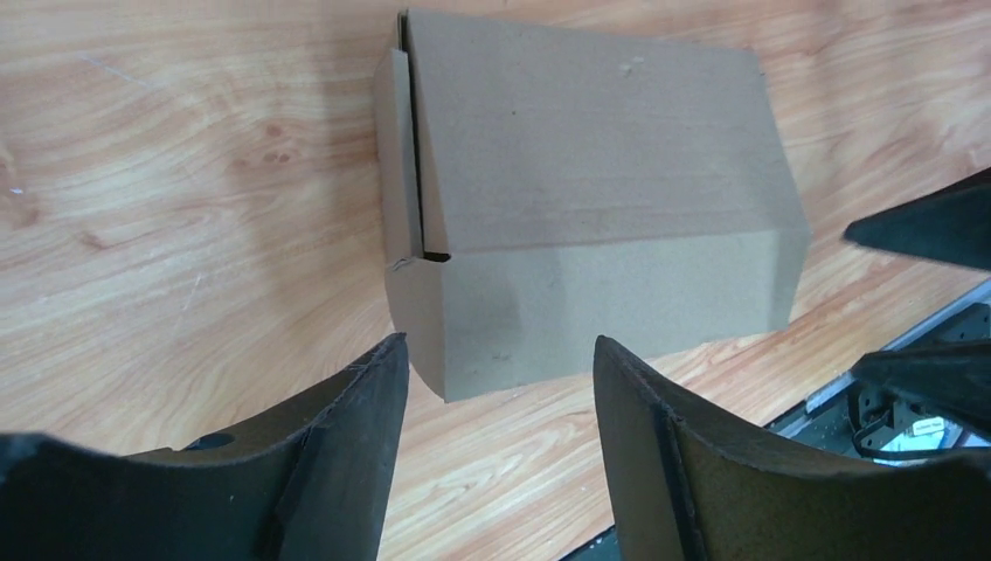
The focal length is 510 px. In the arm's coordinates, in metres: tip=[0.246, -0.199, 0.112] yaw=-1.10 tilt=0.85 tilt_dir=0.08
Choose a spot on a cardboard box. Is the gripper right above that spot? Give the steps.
Cardboard box: at (593, 205)
Spot straight below the gripper: (476, 331)
Gap right in the image ~ 0.047 m
Gap up in the image ~ 0.042 m
Image right, in the arm's axes = (cos(yaw), sin(yaw)) = (cos(-1.10), sin(-1.10)) = (0.454, -0.891)
Image up, in the arm's axes = (-sin(yaw), cos(yaw)) = (0.891, 0.454)
Move = gap right * image right + gap up * image up = 0.047 * (0.454, -0.891) + 0.042 * (0.891, 0.454) = (0.059, -0.023) m
New position = tip + move = (0.246, -0.199) + (0.059, -0.023) = (0.305, -0.222) m
Distance to move = sqrt(0.059**2 + (-0.023)**2) = 0.063 m
Lined up (within 0.02 m)? 0.063 >= 0.02, so no
